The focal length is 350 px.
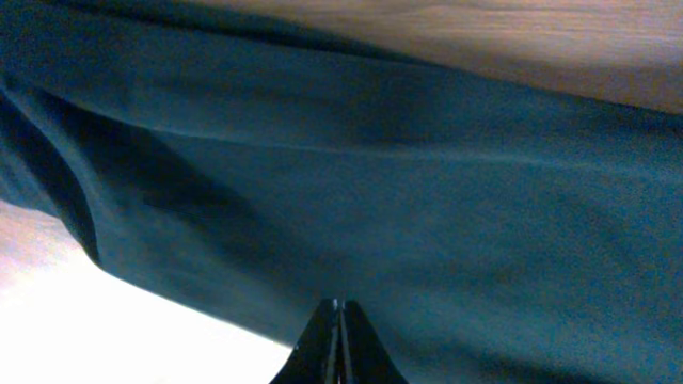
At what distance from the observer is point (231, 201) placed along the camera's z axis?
0.684 feet

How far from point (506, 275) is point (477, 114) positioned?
7.2 cm

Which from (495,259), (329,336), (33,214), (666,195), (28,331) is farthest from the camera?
(28,331)

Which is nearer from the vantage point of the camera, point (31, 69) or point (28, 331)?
point (31, 69)

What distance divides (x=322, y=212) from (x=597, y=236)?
0.399ft

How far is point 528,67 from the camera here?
135mm

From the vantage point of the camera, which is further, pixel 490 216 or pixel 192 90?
pixel 192 90

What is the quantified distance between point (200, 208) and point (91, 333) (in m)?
0.222

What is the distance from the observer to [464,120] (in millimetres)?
146

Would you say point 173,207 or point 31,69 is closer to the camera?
point 173,207

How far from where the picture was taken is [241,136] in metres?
0.188

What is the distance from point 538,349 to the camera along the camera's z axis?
0.153 m

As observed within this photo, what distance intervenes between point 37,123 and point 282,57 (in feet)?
0.669

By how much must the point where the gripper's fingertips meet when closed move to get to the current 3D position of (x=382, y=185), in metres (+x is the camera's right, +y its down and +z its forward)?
(0.022, -0.038, 0.074)

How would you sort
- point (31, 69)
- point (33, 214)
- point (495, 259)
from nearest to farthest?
point (495, 259), point (31, 69), point (33, 214)

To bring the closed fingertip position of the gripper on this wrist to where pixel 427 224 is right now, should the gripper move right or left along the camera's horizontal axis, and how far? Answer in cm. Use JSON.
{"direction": "right", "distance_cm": 4.2}

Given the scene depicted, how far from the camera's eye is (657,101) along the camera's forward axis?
121mm

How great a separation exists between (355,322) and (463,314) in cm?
10.7

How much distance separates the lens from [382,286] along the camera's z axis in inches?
7.11

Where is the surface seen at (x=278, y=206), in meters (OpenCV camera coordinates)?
(-0.034, 0.009, 0.197)

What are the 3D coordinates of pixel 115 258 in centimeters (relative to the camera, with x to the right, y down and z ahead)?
(-15.2, 4.7, 23.5)

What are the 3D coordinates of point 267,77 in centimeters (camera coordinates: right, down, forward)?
(-3.7, -5.8, 17.8)

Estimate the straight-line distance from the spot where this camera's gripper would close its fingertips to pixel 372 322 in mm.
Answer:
100

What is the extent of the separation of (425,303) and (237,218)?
116mm

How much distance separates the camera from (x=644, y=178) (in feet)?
0.412

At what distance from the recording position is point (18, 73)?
0.795 feet

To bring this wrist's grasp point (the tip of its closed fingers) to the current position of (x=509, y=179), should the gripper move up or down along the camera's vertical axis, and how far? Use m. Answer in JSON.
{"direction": "up", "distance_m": 0.039}
